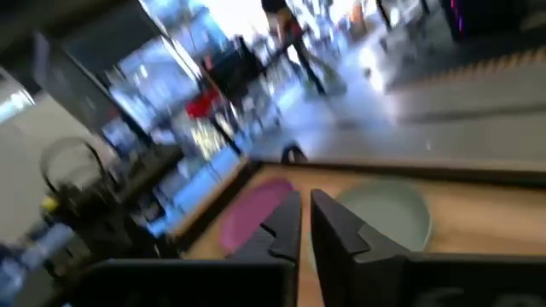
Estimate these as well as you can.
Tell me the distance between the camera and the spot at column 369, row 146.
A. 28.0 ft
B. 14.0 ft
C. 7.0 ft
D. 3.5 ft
C. 7.0 ft
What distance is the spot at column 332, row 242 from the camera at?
0.2 ft.
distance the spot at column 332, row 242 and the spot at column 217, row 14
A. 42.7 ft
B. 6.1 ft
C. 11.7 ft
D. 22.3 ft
C. 11.7 ft
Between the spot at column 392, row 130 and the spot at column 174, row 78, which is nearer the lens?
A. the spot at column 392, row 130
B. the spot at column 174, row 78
A. the spot at column 392, row 130
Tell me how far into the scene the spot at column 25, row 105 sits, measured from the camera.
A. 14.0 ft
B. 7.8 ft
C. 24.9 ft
B. 7.8 ft
